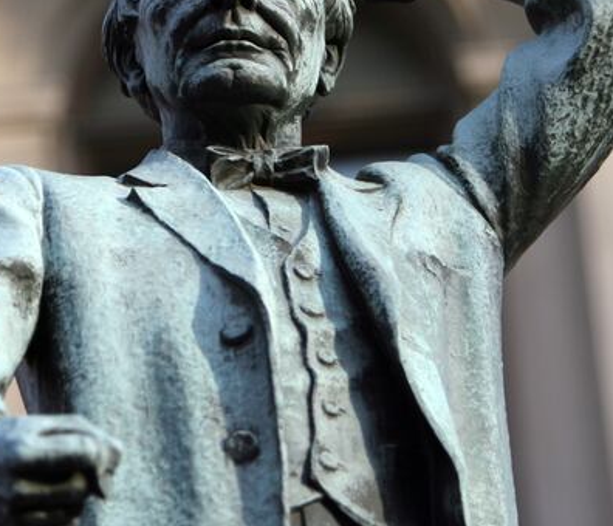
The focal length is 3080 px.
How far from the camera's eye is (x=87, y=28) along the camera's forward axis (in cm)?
1527

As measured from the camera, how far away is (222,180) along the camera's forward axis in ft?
10.8

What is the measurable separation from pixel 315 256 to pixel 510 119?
1.04ft

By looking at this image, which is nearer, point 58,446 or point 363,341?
point 58,446

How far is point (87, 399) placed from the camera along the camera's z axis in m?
2.98

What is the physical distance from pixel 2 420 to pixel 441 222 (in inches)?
30.8

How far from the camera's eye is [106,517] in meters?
2.89

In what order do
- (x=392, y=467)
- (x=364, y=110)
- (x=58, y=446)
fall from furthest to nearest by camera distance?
(x=364, y=110)
(x=392, y=467)
(x=58, y=446)

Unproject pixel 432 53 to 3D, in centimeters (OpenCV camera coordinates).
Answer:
(63, -105, 1541)

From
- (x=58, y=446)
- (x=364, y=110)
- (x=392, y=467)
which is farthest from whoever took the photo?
(x=364, y=110)

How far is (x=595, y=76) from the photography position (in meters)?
3.34

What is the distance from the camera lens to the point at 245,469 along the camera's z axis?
9.62ft

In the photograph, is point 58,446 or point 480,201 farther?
point 480,201

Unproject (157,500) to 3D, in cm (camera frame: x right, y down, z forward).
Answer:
(-14, 23, 291)

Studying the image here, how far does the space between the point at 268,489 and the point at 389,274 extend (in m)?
0.31

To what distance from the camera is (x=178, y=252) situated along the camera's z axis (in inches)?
123

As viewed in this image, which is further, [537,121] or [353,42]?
[353,42]

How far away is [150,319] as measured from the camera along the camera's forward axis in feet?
9.98

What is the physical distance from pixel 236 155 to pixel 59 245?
11.3 inches

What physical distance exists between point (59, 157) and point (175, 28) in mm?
11643

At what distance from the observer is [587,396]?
46.1ft

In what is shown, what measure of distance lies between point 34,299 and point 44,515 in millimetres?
501

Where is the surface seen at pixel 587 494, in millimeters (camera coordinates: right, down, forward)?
(1254, 1033, 13760)
